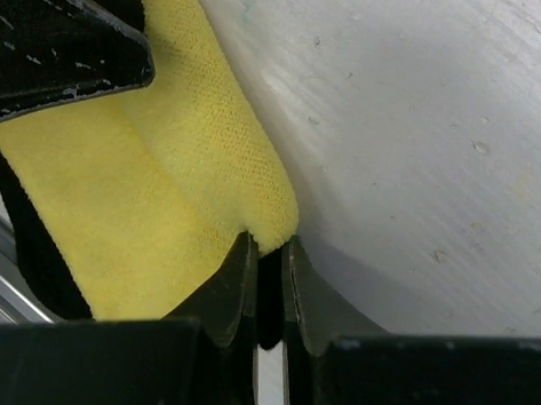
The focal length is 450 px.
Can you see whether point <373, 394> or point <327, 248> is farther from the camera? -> Point <327, 248>.
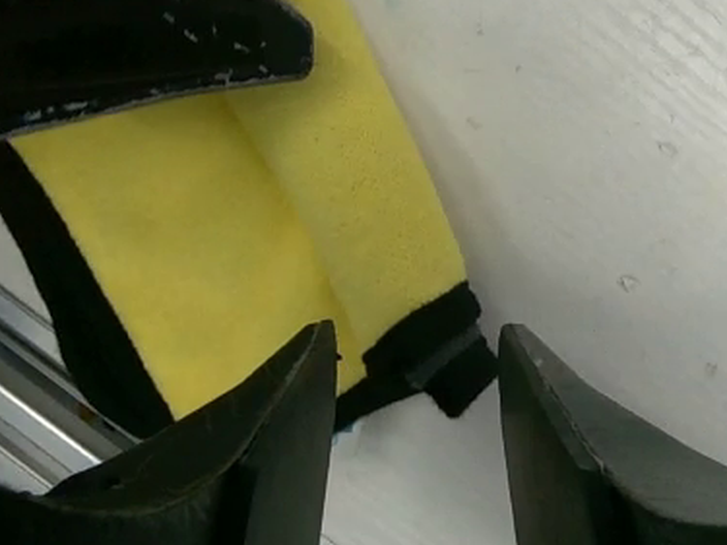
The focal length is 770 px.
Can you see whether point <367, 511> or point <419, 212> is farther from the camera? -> Point <367, 511>.
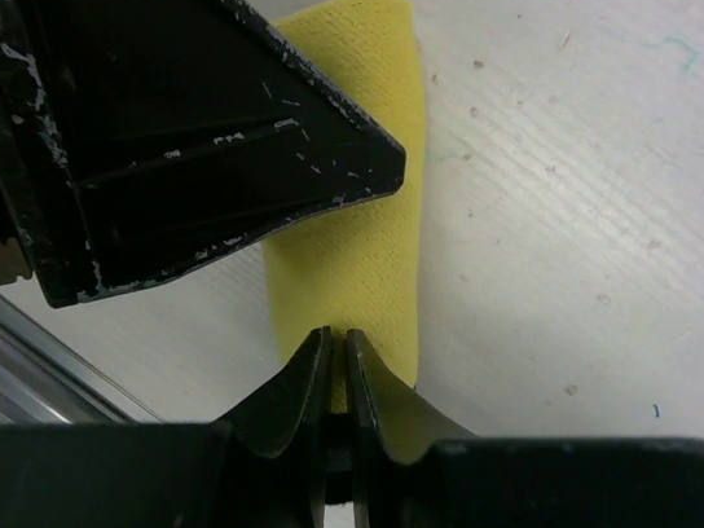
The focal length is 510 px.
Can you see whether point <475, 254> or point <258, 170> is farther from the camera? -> Point <475, 254>.
